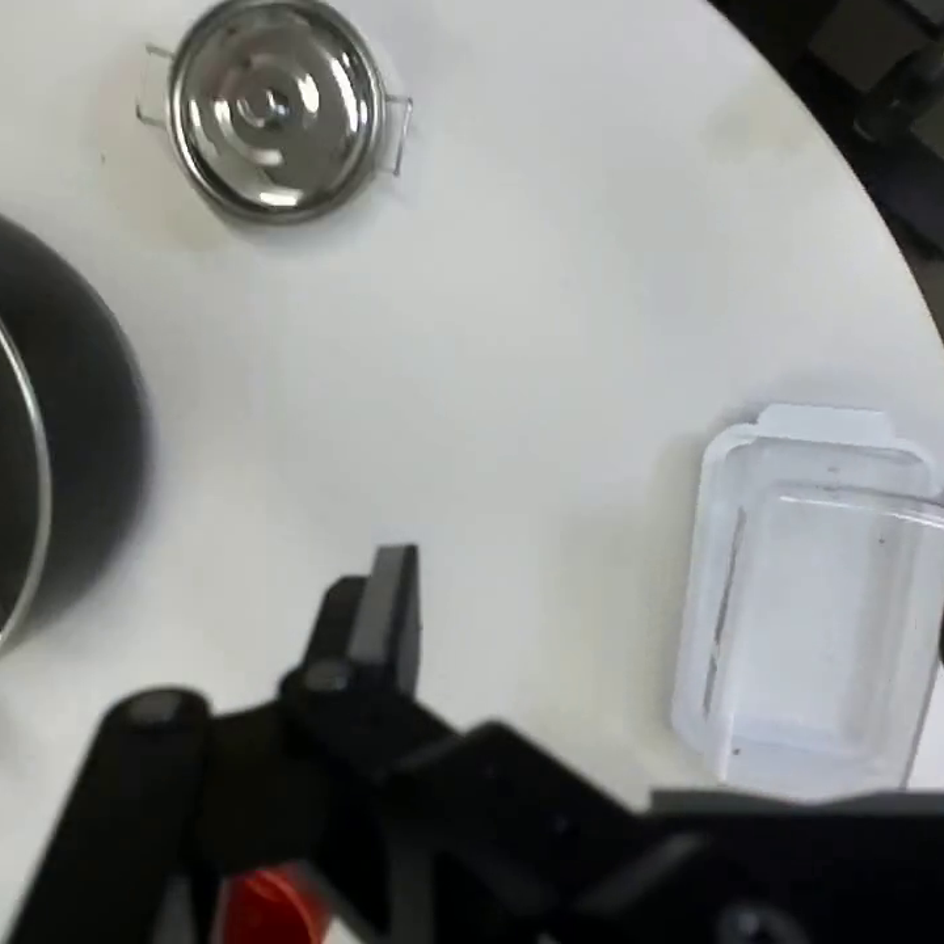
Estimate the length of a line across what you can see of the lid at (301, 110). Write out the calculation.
True size ~ 10.0 cm
Edges: (168, 110), (383, 110)
Size in pixels = 383 - 168 = 215 px
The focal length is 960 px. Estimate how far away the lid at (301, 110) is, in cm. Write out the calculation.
Distance from the camera = focal length * true size / size in pixels = 960 * 10.0 / 215 = 44.7 cm
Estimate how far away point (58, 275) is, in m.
0.48
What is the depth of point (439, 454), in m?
0.49
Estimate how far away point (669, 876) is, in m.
0.08
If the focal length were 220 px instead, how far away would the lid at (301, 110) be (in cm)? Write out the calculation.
Distance from the camera = focal length * true size / size in pixels = 220 * 10.0 / 215 = 10.2 cm
